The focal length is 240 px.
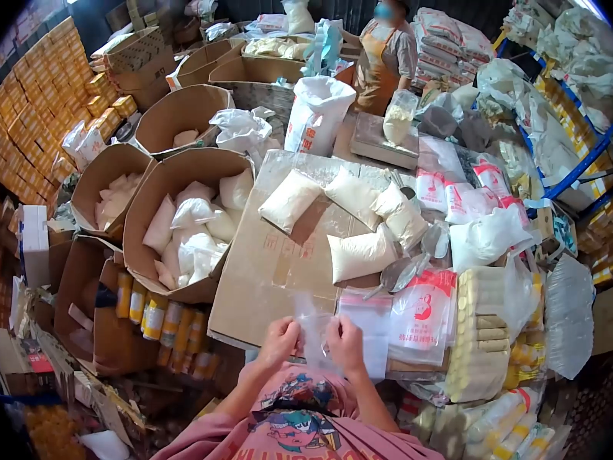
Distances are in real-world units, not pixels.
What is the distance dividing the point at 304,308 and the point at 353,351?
0.420 feet

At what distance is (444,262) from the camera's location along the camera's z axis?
36.49 inches

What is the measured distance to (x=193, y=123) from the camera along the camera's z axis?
1.84 metres

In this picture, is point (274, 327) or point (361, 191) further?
point (361, 191)

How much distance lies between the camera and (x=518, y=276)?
0.70 metres

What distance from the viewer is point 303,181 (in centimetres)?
100.4

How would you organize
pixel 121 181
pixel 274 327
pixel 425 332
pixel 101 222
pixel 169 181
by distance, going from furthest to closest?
1. pixel 121 181
2. pixel 101 222
3. pixel 169 181
4. pixel 425 332
5. pixel 274 327

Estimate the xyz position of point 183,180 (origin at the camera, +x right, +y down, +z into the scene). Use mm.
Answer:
(-782, -311, 1334)

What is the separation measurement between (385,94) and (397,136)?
0.60 m

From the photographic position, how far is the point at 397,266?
0.90m

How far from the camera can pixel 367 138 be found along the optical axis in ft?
3.51

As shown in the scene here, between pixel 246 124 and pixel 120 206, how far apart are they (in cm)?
123.8

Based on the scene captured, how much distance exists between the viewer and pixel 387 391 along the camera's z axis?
1.06 m

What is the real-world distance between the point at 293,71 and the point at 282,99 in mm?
705

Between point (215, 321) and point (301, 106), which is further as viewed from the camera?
point (301, 106)

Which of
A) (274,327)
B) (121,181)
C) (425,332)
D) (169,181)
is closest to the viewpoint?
(274,327)

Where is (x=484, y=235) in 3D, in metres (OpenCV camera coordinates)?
(0.740, 0.028, 0.777)

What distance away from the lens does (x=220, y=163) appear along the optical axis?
1586mm

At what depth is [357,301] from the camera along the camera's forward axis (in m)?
0.82

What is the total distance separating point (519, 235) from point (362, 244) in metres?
0.75

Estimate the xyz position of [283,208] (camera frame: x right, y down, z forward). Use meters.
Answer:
(-0.094, -0.086, 0.940)

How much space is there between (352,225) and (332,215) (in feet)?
0.31

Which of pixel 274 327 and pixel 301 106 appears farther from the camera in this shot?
pixel 301 106
